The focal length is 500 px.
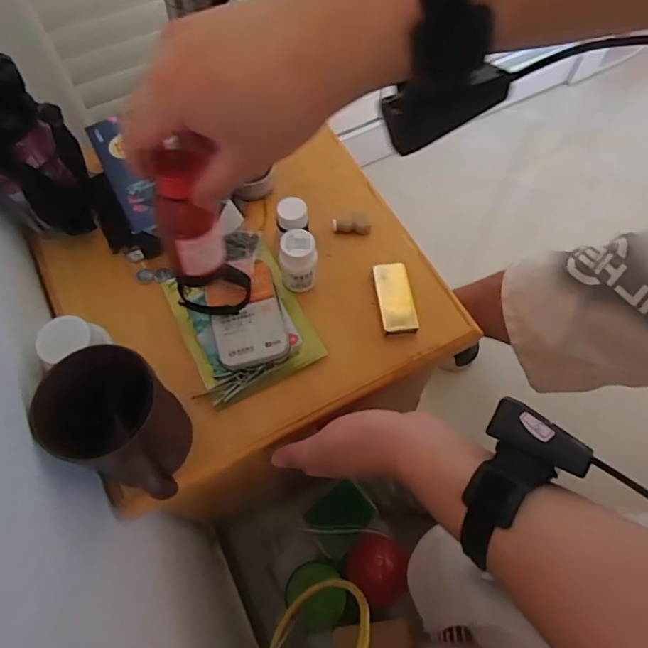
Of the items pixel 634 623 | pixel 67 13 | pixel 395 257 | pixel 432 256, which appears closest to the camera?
pixel 634 623

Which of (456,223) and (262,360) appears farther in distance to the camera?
(456,223)

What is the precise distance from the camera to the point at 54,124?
435 mm

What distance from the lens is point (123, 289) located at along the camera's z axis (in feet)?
1.65

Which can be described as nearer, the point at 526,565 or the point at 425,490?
the point at 526,565

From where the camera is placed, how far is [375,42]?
8.92 inches

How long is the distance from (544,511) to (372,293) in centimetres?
25.4

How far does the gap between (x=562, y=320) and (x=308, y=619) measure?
20.12 inches

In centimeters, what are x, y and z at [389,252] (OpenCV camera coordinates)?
(6.9, -7.5, 52.0)

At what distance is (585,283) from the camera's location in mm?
603

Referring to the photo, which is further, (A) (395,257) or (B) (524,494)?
(A) (395,257)

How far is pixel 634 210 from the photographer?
44.25 inches

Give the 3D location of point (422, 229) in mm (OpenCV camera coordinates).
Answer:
(237, -226, 1196)

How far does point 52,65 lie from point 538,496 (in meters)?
0.83

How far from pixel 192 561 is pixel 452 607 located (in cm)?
31.1

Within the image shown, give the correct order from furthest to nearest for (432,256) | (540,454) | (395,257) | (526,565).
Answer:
1. (432,256)
2. (395,257)
3. (540,454)
4. (526,565)

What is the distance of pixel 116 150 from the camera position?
0.52m

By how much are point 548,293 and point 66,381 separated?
0.56 metres

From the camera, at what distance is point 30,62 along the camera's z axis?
0.71 metres

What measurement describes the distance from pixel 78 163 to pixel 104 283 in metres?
0.12

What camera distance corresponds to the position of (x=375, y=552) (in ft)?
2.15

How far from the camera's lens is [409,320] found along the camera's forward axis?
1.540ft

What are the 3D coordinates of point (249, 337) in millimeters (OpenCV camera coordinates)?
(-68, 13, 454)
